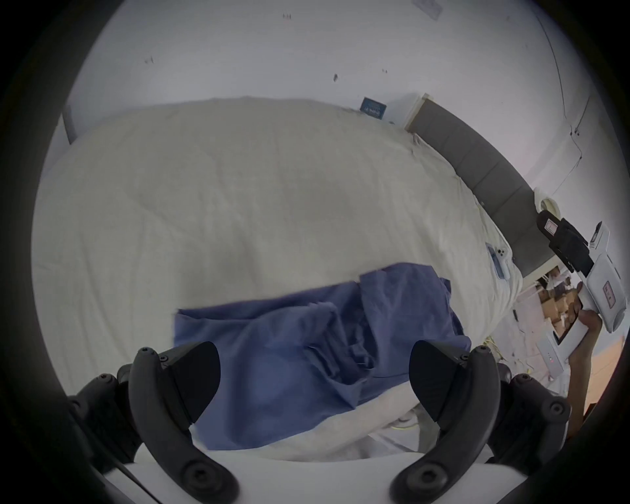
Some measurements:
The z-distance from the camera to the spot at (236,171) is 0.327m.
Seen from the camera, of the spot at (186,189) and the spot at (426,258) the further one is the spot at (426,258).
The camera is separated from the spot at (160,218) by 0.231m.
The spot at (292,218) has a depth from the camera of 0.308m.
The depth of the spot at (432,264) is 0.368m.
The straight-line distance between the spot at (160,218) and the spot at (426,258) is 0.525m.
